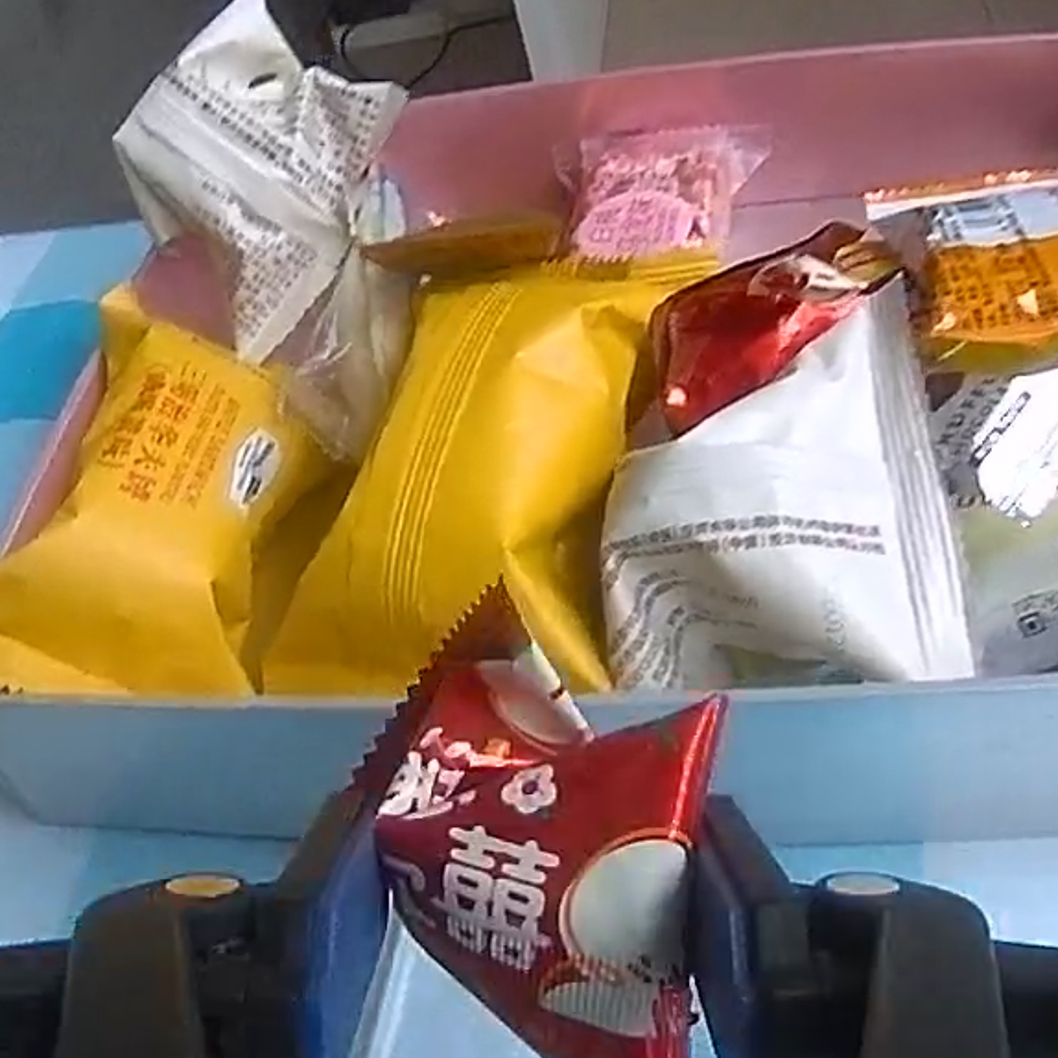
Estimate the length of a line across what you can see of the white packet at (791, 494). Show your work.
Actual size ≈ 5.6 cm
Edge pixels: (604, 517), (939, 477)
Size in pixels = sqrt((939 - 604)^2 + (517 - 477)^2) = 337 px
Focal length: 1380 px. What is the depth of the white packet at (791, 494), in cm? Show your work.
Depth = focal length * actual size / size in pixels = 1380 * 5.6 / 337 = 22.9 cm
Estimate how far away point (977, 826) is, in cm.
21.8
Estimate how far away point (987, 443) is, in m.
0.23
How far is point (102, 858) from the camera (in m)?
0.27
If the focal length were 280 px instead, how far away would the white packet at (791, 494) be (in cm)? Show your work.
Depth = focal length * actual size / size in pixels = 280 * 5.6 / 337 = 4.7 cm
